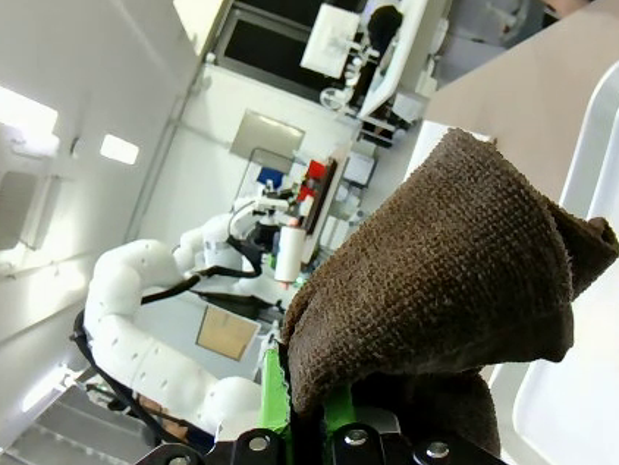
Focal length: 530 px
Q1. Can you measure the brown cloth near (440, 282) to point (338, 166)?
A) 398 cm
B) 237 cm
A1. B) 237 cm

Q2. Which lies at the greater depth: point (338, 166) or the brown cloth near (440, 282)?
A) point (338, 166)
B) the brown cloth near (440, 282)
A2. A) point (338, 166)

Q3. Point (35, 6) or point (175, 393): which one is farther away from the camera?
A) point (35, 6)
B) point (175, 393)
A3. A) point (35, 6)

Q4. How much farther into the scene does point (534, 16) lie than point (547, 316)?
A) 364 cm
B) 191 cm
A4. B) 191 cm

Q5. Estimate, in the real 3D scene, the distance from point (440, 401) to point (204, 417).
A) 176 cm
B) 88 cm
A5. B) 88 cm

